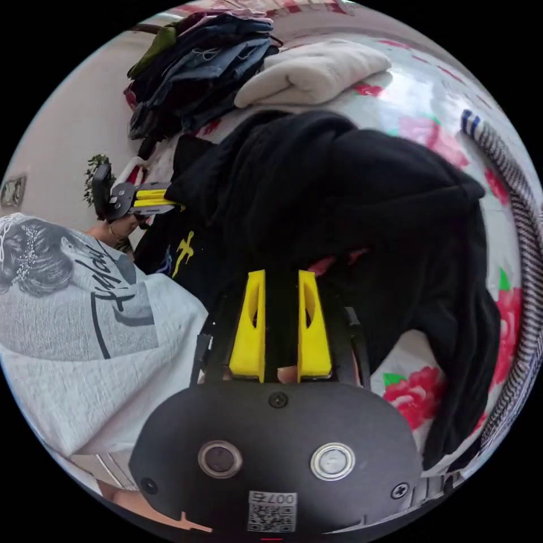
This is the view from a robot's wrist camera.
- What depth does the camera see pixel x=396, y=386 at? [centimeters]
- ~12.4 cm.
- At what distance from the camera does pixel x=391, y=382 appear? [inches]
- ~5.0 in.
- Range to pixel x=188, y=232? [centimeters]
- ~25.4 cm.
